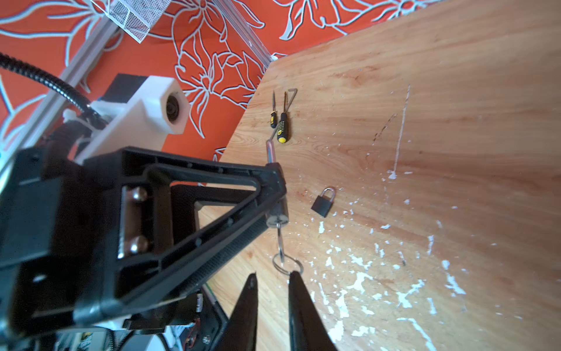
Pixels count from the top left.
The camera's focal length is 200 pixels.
Is it the case that the point at (223, 302) is closer to the camera than the point at (294, 92)?
a: Yes
b: No
Answer:
a
When you look at this picture and think about how far things are from the camera, which would you say is nearer, the point at (278, 206) or the point at (403, 20)?
a: the point at (278, 206)
b: the point at (403, 20)
Answer:
a
Of the point at (428, 297) and the point at (356, 13), which sits deeper in the scene?
a: the point at (428, 297)
b: the point at (356, 13)
Answer:
b
Range to the point at (460, 204)?
a: 133 centimetres
b: 75 centimetres
c: 24 centimetres
d: 43 centimetres
Answer:
c
how far the point at (223, 302) from the point at (403, 20)
a: 70 centimetres
b: 152 centimetres
Answer:
a
